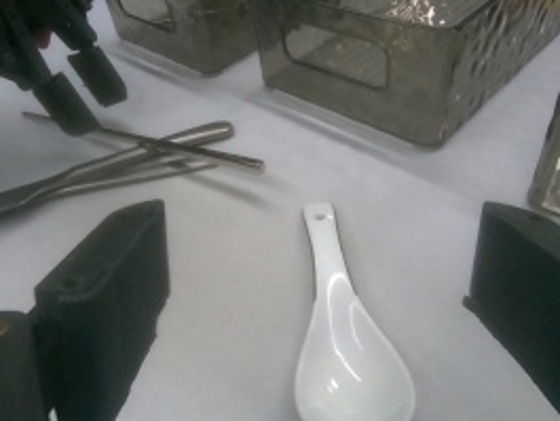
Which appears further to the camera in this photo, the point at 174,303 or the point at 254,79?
the point at 254,79

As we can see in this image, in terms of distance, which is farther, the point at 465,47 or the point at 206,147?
the point at 206,147

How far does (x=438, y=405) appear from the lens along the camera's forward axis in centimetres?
17.6

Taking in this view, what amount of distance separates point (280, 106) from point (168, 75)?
0.380ft

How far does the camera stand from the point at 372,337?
0.623 feet

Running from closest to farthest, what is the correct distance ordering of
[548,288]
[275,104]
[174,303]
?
1. [548,288]
2. [174,303]
3. [275,104]

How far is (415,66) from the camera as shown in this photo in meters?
0.245

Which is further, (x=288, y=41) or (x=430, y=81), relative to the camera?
(x=288, y=41)

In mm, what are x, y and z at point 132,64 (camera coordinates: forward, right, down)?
(409, -133, -132)

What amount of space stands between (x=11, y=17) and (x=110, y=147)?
0.329ft

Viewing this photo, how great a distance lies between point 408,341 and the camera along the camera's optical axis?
195 millimetres

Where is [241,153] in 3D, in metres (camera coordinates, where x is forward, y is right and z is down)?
(0.300, -0.025, -0.037)

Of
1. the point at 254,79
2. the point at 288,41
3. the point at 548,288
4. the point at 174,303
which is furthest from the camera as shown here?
the point at 254,79

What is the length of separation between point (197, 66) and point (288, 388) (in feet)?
0.911

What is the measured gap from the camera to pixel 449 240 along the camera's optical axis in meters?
0.230

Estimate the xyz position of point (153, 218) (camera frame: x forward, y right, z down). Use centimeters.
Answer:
(9.1, -2.5, 0.2)

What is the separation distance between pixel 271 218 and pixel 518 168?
5.64 inches

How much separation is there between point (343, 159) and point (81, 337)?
0.762 feet

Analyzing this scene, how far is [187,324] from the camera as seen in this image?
8.42 inches

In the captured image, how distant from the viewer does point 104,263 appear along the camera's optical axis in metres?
0.074

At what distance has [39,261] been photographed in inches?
9.96

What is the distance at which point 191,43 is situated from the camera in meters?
0.362

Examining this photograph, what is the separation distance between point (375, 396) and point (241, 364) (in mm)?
56
